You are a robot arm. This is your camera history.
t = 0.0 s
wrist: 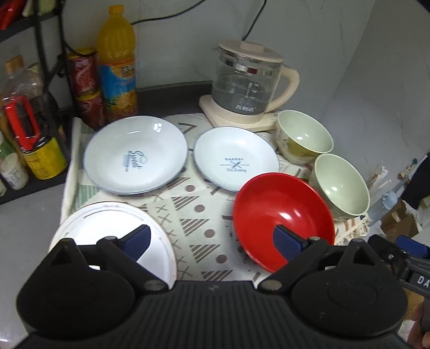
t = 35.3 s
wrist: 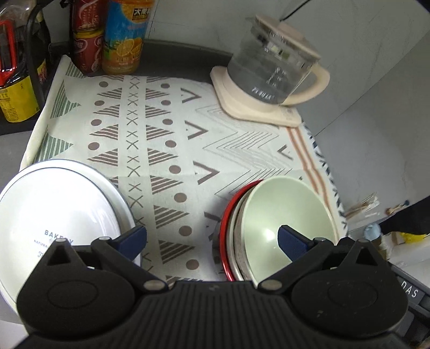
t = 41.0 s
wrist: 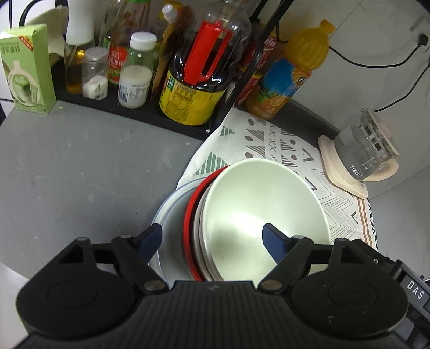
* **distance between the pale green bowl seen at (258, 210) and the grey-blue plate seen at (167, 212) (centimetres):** 10.5
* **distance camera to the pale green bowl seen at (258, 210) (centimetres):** 22.8
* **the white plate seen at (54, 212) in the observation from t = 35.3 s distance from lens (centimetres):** 18.2
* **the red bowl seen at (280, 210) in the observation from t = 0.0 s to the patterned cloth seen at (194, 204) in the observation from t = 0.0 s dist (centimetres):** 14.4
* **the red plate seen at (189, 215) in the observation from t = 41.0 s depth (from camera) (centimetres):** 16.3
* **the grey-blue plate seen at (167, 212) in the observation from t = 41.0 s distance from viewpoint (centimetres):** 21.9
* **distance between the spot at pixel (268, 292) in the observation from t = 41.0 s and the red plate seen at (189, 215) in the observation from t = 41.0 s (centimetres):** 11.3
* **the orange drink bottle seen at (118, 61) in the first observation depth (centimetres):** 30.0
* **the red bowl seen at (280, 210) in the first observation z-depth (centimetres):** 32.0
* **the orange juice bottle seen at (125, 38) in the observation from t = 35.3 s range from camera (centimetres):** 24.8
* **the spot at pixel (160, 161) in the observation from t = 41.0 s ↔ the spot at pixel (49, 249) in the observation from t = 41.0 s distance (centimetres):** 20.7
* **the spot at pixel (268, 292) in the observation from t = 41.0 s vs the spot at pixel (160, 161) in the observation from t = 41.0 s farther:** spot at pixel (160, 161) in the observation from t = 41.0 s
